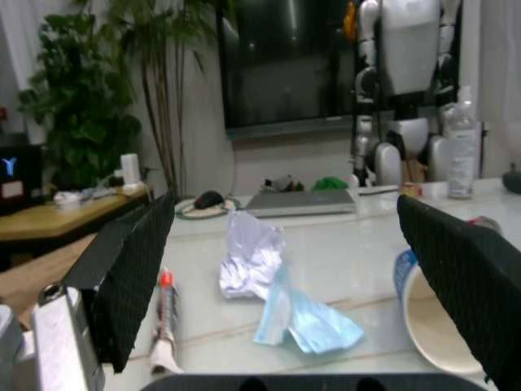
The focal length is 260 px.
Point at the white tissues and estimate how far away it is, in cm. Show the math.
Location: (252, 261)
Edge pixels: (226, 253), (281, 261)
Span in the image = sqrt((281 - 226)^2 + (261 - 253)^2) = 56 px
Actual span ≈ 9.6 cm
Distance from the camera = focal length * actual span / span in the image = 260 * 9.6 / 56 = 44.6 cm
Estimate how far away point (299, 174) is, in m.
2.585
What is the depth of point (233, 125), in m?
2.468
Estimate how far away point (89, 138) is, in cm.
220.3
